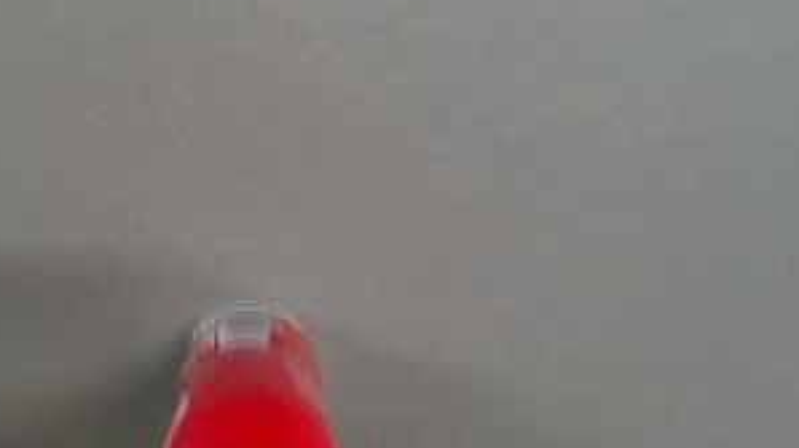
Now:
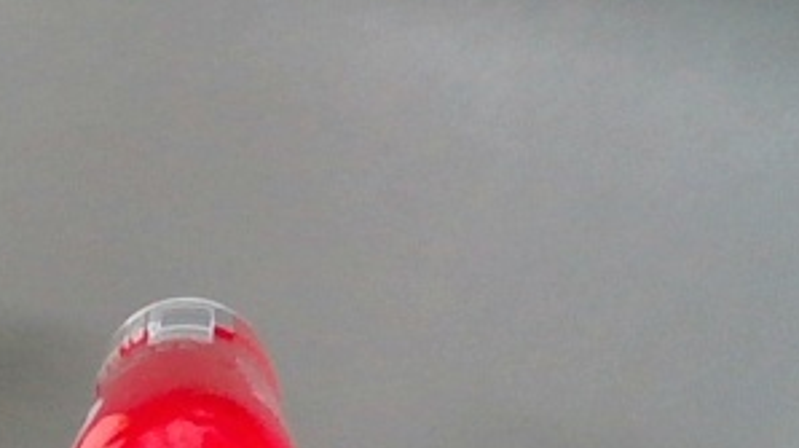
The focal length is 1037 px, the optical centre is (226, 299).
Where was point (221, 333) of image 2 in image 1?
moved
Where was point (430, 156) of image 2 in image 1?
[210, 127]
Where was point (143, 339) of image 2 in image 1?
moved
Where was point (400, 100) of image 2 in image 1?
[144, 44]
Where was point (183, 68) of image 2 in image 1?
out of view
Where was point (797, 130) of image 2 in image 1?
out of view
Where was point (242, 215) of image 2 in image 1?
out of view
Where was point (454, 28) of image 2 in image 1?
out of view
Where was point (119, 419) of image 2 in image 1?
moved
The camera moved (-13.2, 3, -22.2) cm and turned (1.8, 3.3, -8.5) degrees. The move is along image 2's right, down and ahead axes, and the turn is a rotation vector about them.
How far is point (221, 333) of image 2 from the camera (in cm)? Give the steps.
Match in image 1: it moved, so can't triangulate
Estimated depth ≈ 23.7 cm
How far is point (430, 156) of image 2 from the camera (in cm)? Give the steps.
Match in image 1: (210, 127)
Lens distortion: small
Without the rotation = (210, 127) rotated by (-1.8, -3.3, 8.5) degrees = (174, 155)
Parallax in x = 174 - 430 = -256 px
Pixels from centre = 174 - 226 = -52 px
Depth = (focal length × move right - pixels from centre × move ahead) / parallax = (1037 × (-13.2) - (-52) × (-22.2)) / (-256) = (-13688.4 - 1154.4) / (-256) = -14842.8 / (-256) = 58.0 cm
